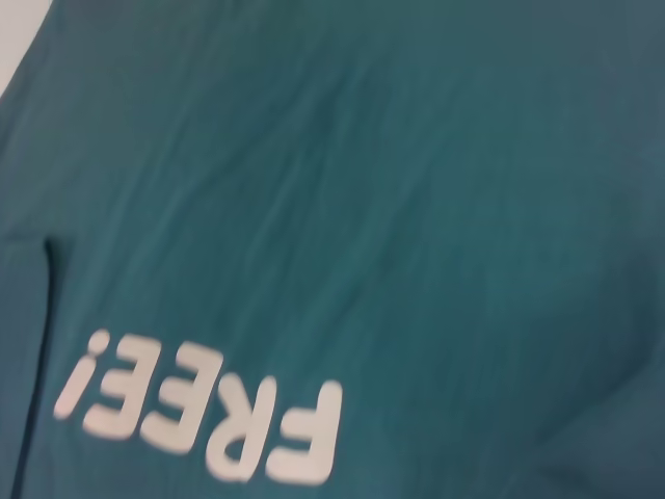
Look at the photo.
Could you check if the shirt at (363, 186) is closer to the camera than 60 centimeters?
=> yes
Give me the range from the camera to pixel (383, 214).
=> 34.8 centimeters
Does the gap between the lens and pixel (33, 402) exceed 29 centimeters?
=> yes
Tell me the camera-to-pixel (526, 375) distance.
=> 28.8 centimeters
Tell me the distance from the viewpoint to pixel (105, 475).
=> 34.0 centimeters
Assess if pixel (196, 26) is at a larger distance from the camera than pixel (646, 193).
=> yes
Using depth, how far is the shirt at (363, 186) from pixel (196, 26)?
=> 20.4 centimeters
